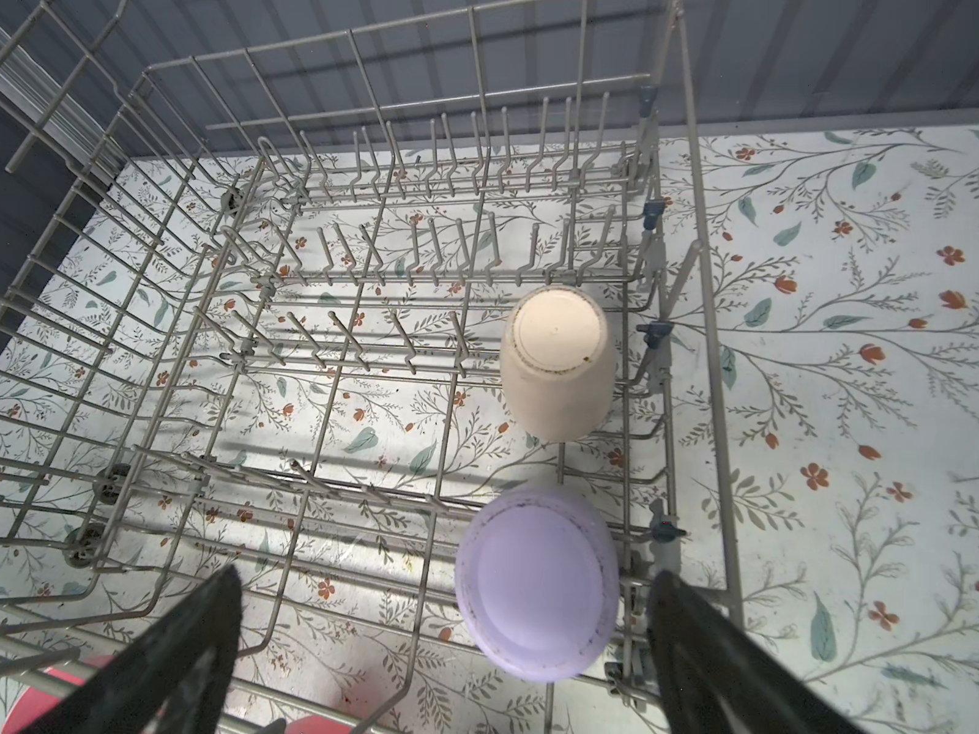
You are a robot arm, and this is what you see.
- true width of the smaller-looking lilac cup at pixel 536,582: 6.0 cm.
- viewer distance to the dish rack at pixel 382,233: 48.1 cm.
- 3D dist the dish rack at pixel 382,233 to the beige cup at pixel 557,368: 33.4 cm.
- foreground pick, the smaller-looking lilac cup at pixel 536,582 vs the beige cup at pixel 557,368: The smaller-looking lilac cup.
